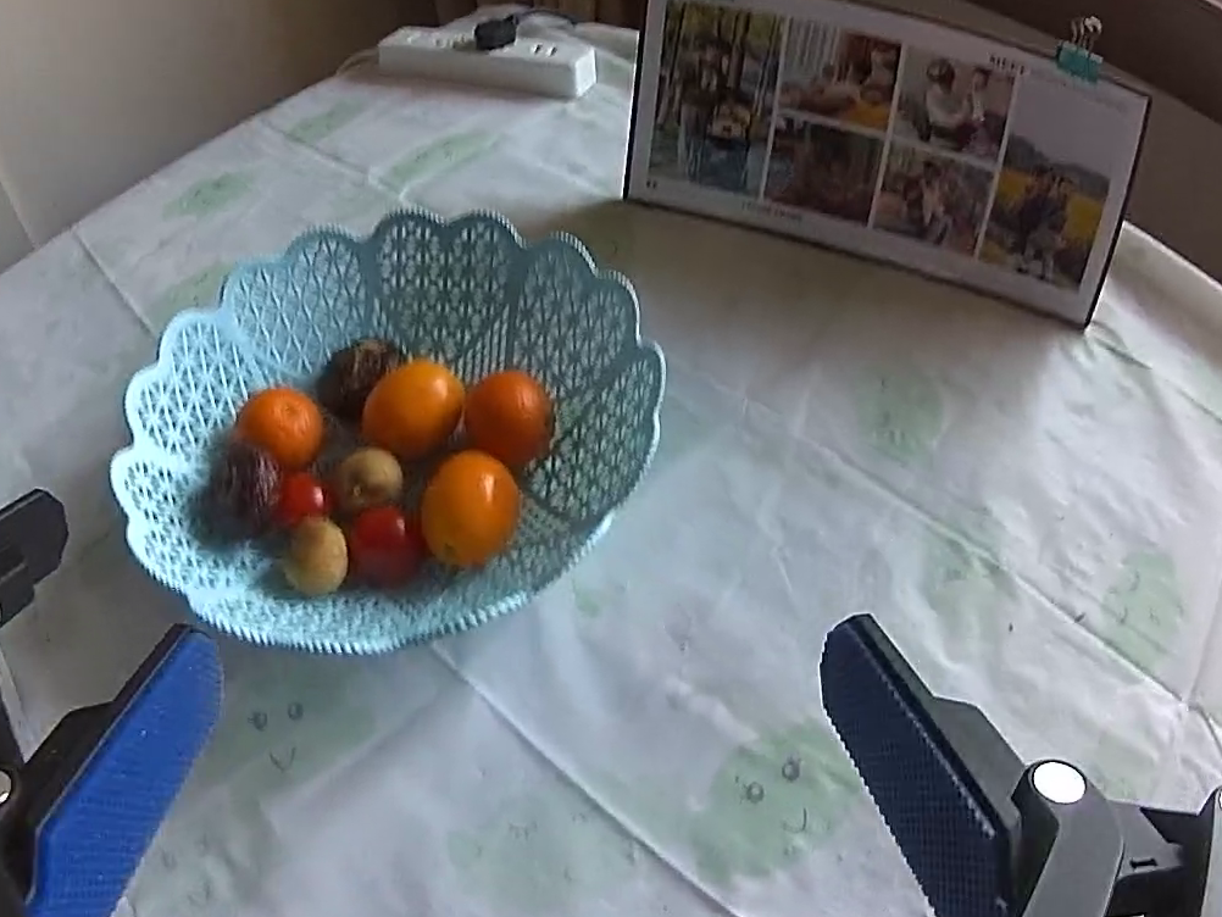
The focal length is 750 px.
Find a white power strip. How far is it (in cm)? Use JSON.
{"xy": [551, 67], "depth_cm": 52.9}
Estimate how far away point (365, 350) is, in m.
0.326
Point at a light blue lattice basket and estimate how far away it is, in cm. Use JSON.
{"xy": [470, 299], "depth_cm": 35.2}
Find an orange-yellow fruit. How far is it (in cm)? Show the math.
Position in the image: (470, 509)
Endpoints: (470, 450), (470, 566)
Apparent span = 566 − 450 = 116 px
Physical span ≈ 4.2 cm
Distance = focal length × physical span ÷ apparent span = 750 × 4.2 ÷ 116 = 27.2 cm
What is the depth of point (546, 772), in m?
0.229
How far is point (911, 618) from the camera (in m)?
0.251
